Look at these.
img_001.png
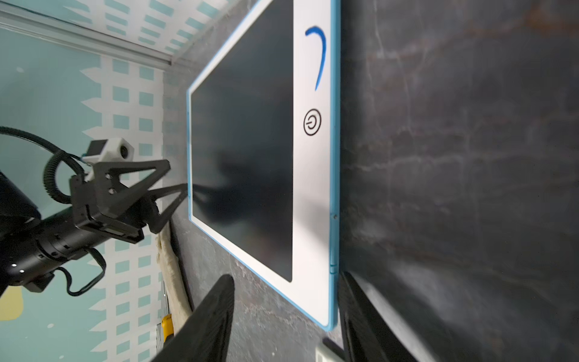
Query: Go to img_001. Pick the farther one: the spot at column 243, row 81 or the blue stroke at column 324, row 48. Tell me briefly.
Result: The spot at column 243, row 81 is more distant.
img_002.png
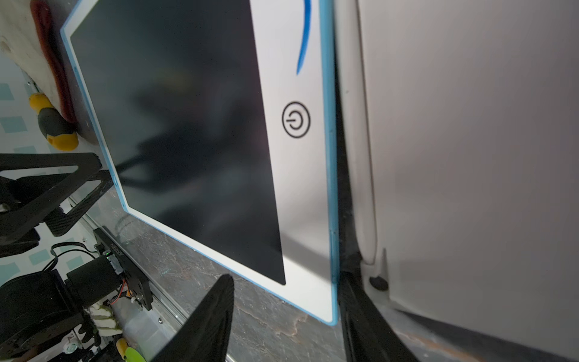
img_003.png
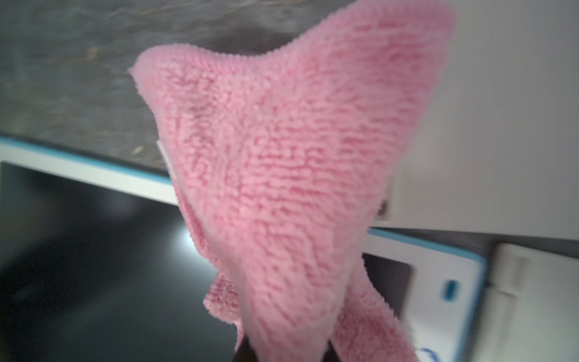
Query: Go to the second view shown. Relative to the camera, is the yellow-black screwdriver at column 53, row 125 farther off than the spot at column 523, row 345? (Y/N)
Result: Y.
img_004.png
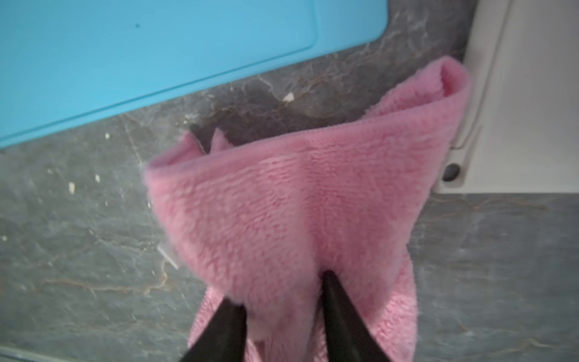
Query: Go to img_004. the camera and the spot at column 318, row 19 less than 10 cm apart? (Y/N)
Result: Y.
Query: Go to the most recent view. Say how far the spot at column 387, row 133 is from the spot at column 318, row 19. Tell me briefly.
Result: 4.8 cm
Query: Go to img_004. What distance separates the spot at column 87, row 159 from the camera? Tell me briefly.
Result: The depth is 10.8 cm.
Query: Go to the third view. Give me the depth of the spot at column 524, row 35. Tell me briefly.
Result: 8.7 cm from the camera.
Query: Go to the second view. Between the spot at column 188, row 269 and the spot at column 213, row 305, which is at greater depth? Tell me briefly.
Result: That's the spot at column 188, row 269.
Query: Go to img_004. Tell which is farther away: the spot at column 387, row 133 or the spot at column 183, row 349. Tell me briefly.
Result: The spot at column 183, row 349 is further away.
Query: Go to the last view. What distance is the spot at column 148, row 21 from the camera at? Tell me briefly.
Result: I'd estimate 8.3 cm.
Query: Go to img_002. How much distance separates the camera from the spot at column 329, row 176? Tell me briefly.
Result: About 8.0 cm.
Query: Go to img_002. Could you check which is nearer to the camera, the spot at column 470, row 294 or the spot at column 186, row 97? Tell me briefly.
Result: The spot at column 470, row 294 is closest.
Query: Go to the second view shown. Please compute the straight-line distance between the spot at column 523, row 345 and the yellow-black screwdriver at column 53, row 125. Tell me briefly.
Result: Close to 45.5 cm.
